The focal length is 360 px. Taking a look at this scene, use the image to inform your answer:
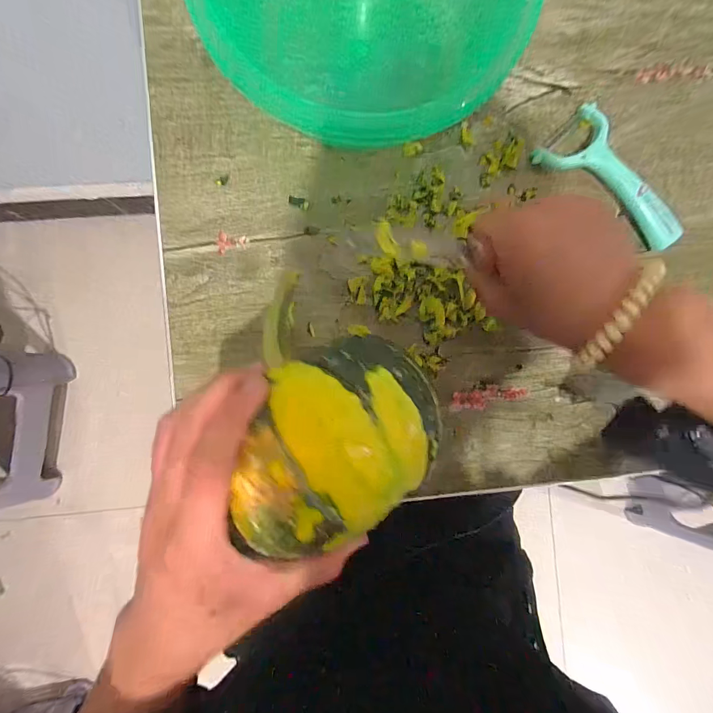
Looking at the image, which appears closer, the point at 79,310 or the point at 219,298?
the point at 219,298

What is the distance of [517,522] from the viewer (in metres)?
0.49

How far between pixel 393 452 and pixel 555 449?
20.9cm

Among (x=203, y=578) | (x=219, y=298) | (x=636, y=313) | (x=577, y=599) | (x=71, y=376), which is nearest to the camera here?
(x=203, y=578)

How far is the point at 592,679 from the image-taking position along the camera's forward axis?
38.4 centimetres

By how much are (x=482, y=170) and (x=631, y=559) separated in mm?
411

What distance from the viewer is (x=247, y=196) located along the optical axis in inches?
12.02

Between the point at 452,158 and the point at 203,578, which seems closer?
the point at 203,578

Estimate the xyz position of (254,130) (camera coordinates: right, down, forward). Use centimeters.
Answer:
(-8.6, -19.1, 30.5)

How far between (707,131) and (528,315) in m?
0.30

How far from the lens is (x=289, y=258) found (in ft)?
1.00

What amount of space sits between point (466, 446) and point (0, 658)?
1467mm

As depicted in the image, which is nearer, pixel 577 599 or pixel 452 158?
pixel 452 158

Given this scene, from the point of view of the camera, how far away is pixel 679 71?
325 mm

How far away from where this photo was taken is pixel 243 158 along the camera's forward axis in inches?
12.01

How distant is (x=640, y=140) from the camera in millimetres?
324

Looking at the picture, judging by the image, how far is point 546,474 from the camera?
1.021 feet

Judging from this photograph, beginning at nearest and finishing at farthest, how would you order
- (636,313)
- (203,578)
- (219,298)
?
(203,578)
(636,313)
(219,298)

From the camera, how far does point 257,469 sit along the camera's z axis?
162 mm

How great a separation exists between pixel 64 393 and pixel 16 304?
290 mm

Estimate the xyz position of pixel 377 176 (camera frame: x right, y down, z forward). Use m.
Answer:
(0.018, -0.154, 0.308)

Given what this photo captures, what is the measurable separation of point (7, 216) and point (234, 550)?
3.692ft

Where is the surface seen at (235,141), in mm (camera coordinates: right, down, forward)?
(-102, -182, 305)
